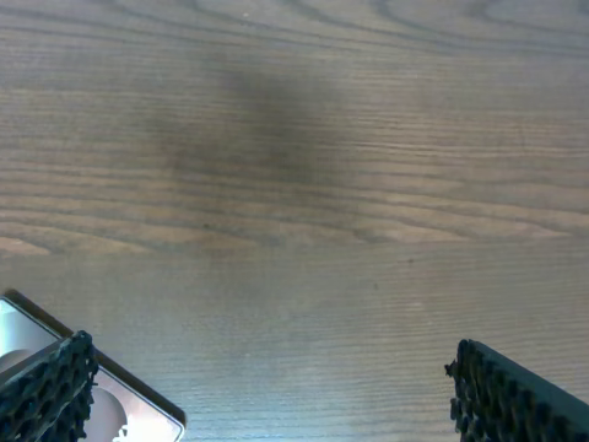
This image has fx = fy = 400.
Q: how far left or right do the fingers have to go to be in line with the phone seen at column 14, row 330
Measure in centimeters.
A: 18.6 left
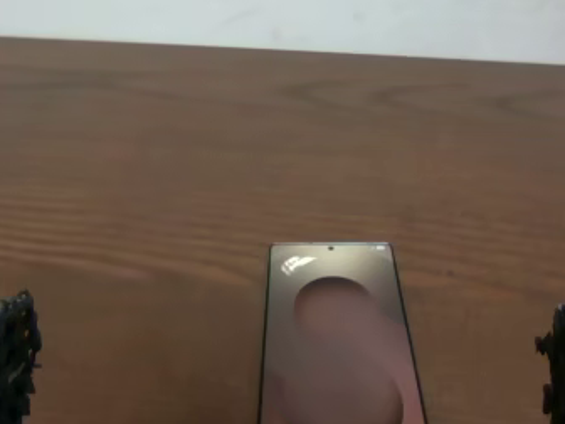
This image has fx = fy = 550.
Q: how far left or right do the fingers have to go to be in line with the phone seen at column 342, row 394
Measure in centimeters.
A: 1.9 right
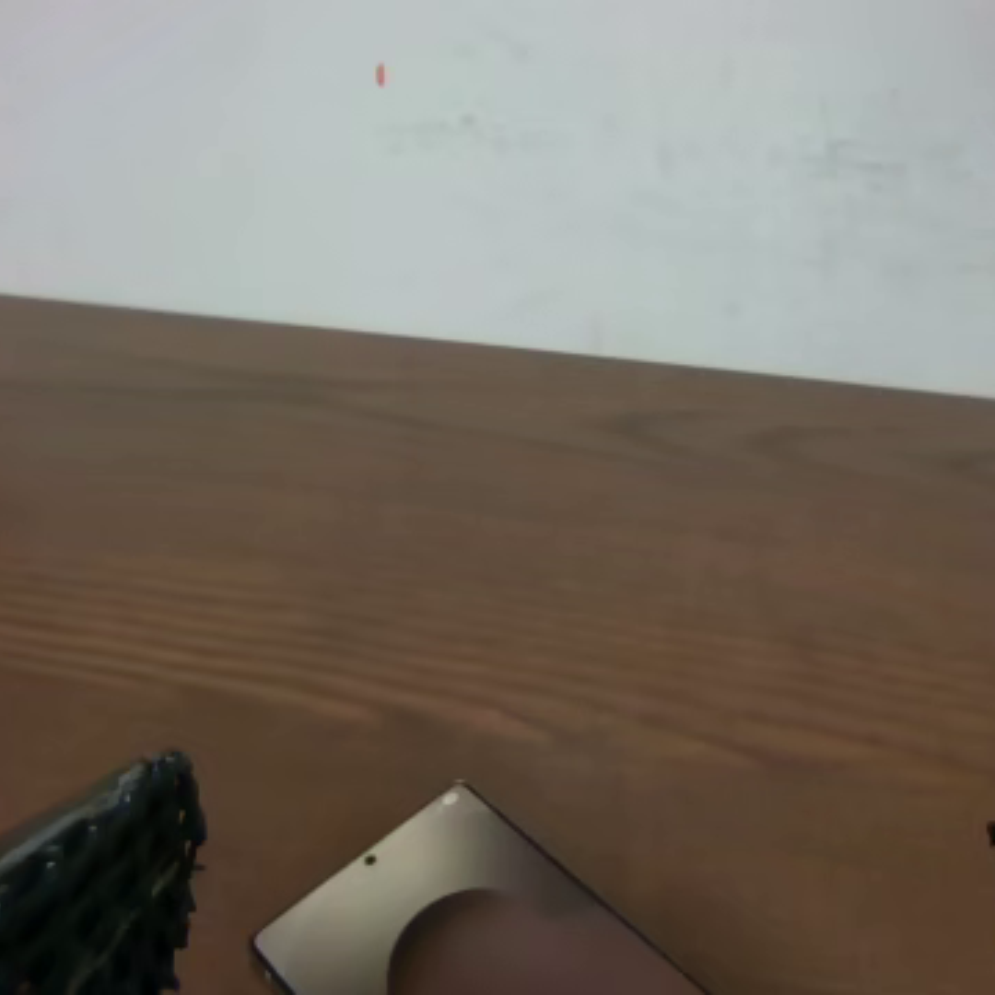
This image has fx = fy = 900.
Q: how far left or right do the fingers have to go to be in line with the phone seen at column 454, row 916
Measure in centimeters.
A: 4.6 left
